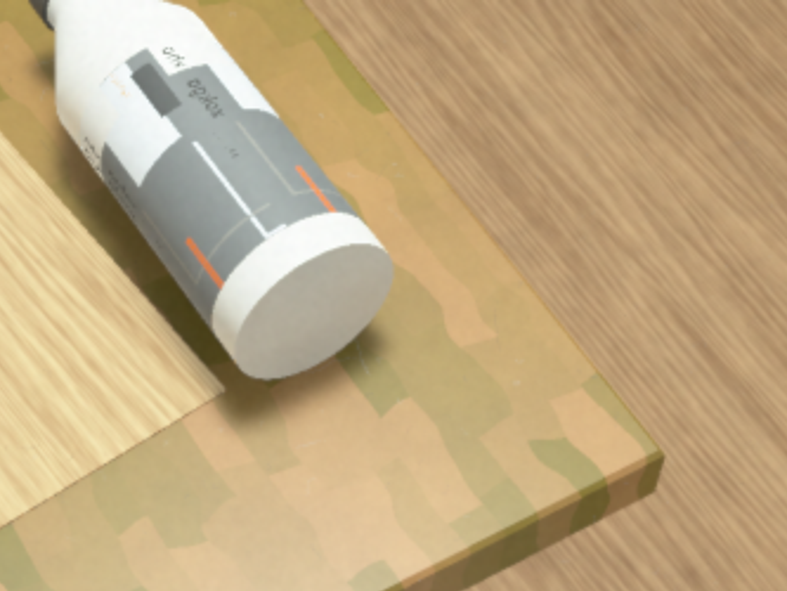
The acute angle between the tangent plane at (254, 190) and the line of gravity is 84 deg.
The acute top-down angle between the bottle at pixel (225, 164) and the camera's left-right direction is 57 deg.
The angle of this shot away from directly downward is 37 deg.
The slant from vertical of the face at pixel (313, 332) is 0 deg.
